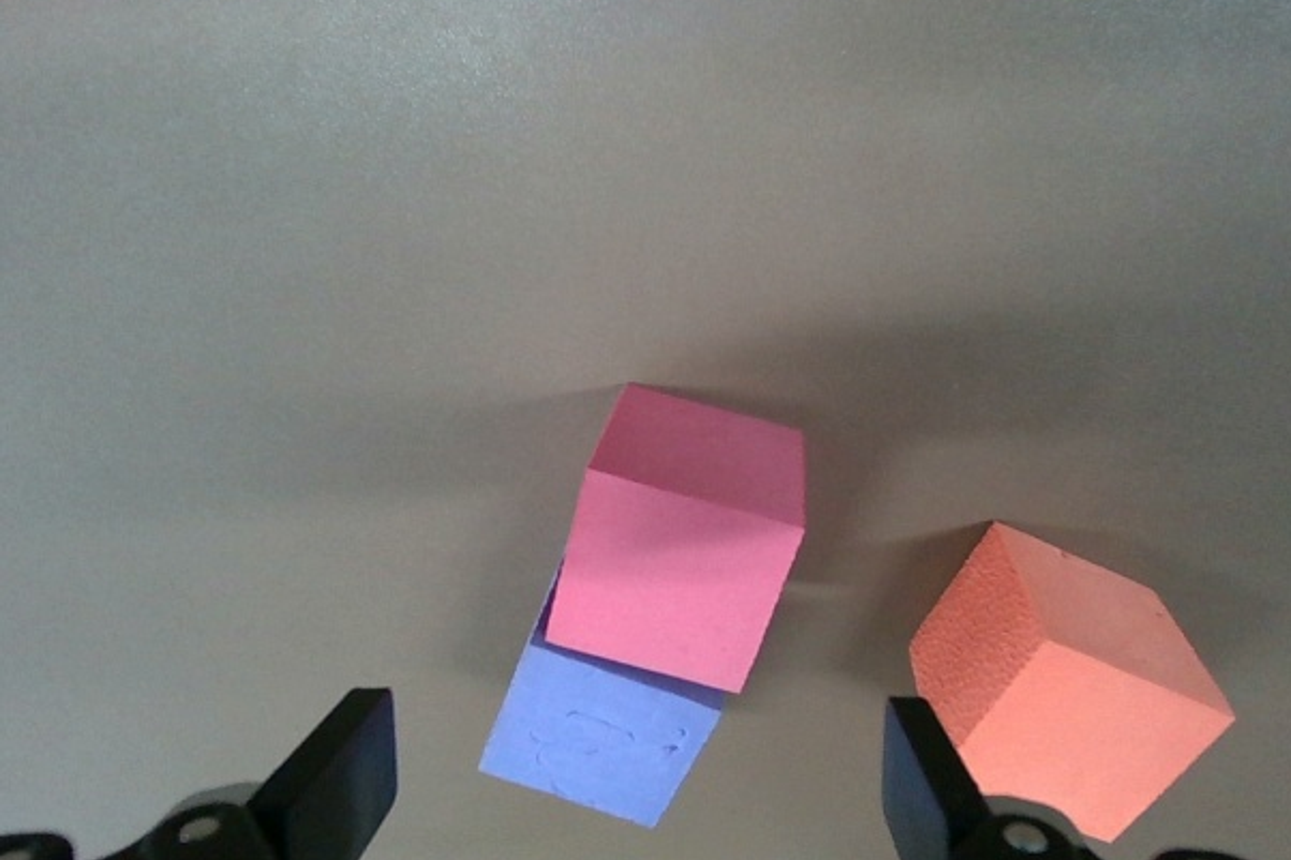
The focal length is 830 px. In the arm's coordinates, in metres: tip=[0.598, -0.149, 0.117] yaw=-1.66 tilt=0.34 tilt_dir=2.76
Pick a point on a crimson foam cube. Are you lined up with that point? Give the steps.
Crimson foam cube: at (683, 545)
Spot straight below the gripper: (678, 557)
Offset right in the image ≈ 0.002 m
Offset up in the image ≈ 0.004 m
Image right, in the arm's axes = (cos(yaw), sin(yaw)) = (cos(-1.66), sin(-1.66)) = (-0.089, -0.996)
Image up, in the arm's axes = (-sin(yaw), cos(yaw)) = (0.996, -0.089)
Move = offset right × image right + offset up × image up = 0.002 × (-0.089, -0.996) + 0.004 × (0.996, -0.089) = (0.004, -0.002) m
Target = tip + move = (0.598, -0.149) + (0.004, -0.002) = (0.602, -0.151) m
Distance to move = √(0.004² + (-0.002)²) = 0.004 m
Lined up (within 0.02 m)? 0.004 < 0.02, so yes
